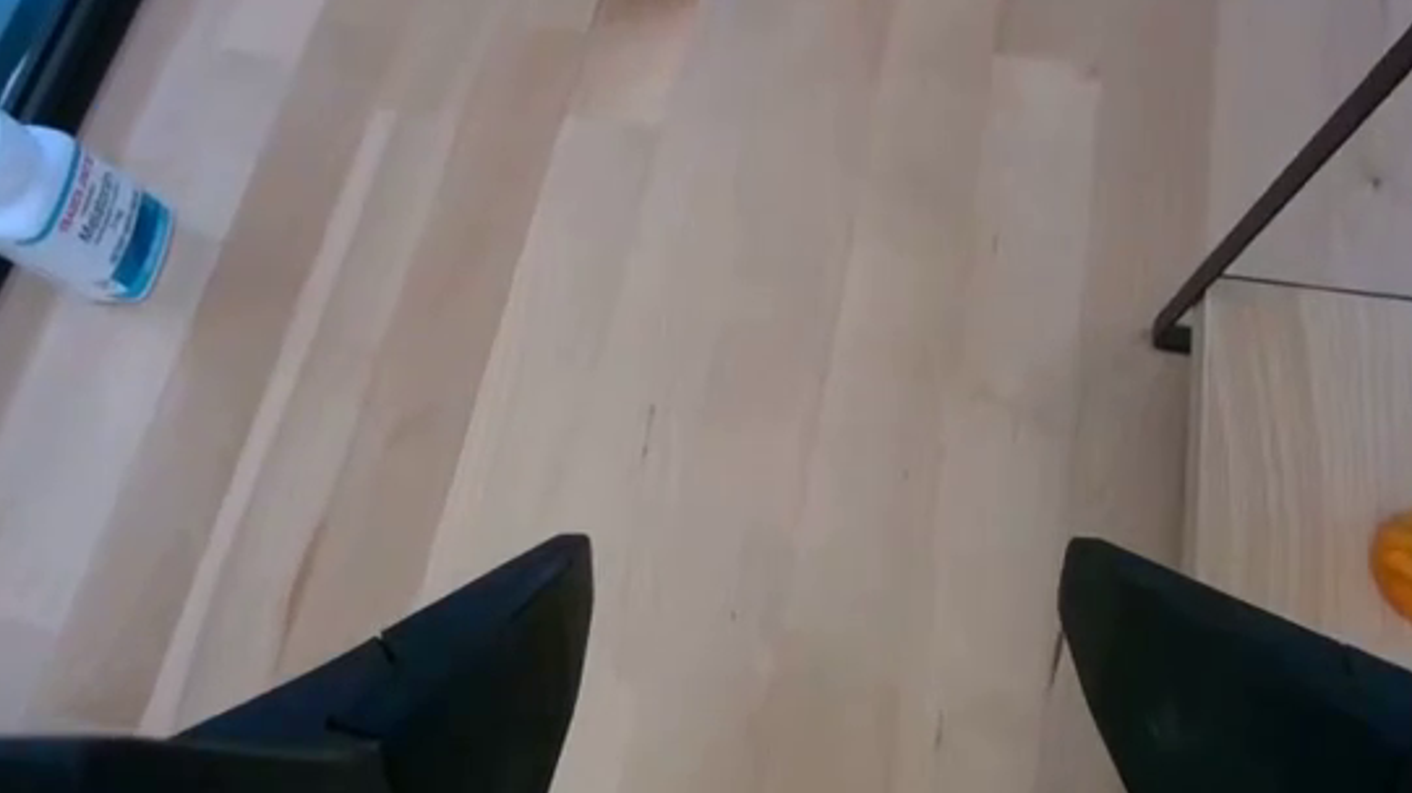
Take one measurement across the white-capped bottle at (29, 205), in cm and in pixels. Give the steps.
Actual size ≈ 5.3 cm
Edge pixels: (3, 253), (68, 137)
Size in pixels = √((68 − 3)² + (253 − 137)²) = 133 px
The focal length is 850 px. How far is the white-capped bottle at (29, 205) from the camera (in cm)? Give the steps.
Depth = focal length × actual size / size in pixels = 850 × 5.3 / 133 = 33.9 cm
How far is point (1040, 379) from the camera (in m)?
0.332
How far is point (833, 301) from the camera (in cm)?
35.0
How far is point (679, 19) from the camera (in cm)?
40.0
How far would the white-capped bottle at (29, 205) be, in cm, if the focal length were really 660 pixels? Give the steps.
Depth = focal length × actual size / size in pixels = 660 × 5.3 / 133 = 26.3 cm
